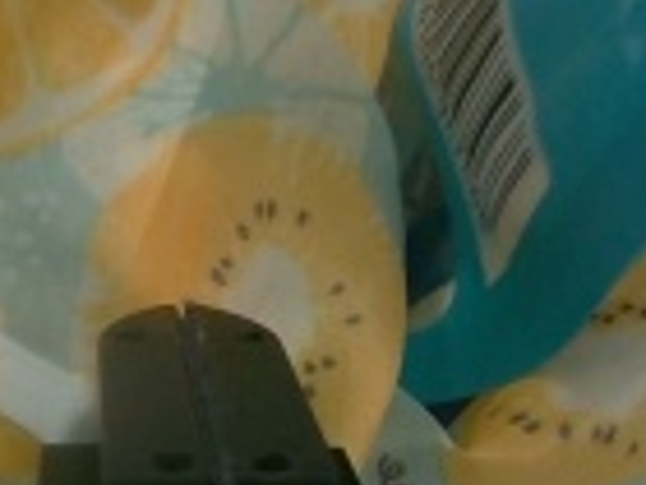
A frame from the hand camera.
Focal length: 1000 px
Prompt: How much distance separates the camera from the spot at [62, 284]?
Response: 12.8 cm

Prompt: The spot at [154, 196] closer than 5 cm to the lens? (yes/no)
Response: No

Prompt: Find the distance between the spot at [191, 408] and the camera.
Response: 9.0 cm

Prompt: Tell me the distance from the camera to the spot at [196, 210].
Response: 12.7 cm

